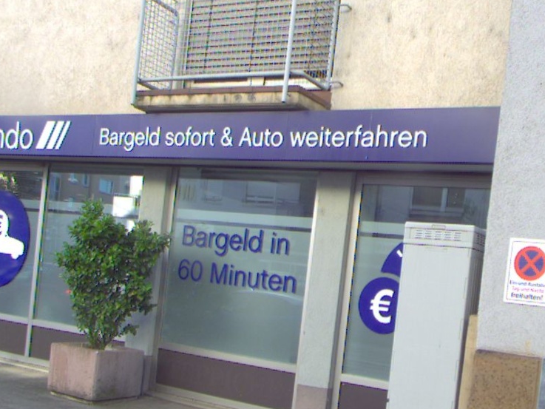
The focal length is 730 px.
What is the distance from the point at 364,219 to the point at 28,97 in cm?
481

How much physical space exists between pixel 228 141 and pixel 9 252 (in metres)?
3.93

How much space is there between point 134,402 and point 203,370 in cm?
78

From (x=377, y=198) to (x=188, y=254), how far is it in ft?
7.63

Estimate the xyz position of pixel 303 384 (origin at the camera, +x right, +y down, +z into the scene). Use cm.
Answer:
(29, 165, 682)

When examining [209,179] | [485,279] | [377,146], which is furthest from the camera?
[209,179]

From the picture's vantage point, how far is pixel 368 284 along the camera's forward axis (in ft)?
22.2

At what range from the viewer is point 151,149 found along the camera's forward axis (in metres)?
7.69

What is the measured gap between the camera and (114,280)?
7.51 meters

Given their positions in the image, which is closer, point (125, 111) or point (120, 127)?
point (120, 127)

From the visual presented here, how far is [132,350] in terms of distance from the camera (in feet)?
25.6

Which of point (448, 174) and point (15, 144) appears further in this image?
point (15, 144)

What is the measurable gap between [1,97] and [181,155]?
358 cm

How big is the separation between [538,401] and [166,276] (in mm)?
4706

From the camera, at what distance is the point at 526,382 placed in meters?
4.33

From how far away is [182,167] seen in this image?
795cm

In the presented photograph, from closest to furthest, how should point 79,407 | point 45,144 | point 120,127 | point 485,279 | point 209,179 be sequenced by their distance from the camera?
point 485,279
point 79,407
point 120,127
point 45,144
point 209,179

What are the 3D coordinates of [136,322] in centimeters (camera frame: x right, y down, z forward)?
(-149, 126, 810)

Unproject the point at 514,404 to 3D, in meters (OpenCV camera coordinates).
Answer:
(1.52, 1.20, 4.35)

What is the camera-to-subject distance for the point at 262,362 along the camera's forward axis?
23.7 feet

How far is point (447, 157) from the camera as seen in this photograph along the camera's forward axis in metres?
5.90

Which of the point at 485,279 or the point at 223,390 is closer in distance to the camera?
the point at 485,279

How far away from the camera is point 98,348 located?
25.0 feet
